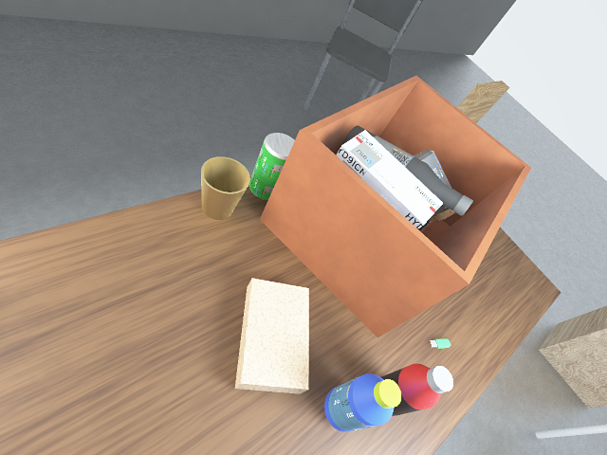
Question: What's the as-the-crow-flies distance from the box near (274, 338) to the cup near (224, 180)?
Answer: The distance is about 0.290 meters.

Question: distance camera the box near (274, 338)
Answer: 0.485 meters from the camera.

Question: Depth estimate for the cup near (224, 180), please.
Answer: Estimated at 0.607 meters.

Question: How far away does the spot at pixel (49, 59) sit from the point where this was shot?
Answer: The depth is 1.865 meters.

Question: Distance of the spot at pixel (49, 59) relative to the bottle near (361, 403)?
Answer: ~2.354 meters

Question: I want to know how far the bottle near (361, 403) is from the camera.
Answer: Its depth is about 0.416 meters.

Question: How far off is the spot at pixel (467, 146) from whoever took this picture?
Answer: The spot at pixel (467, 146) sits about 0.719 meters away.

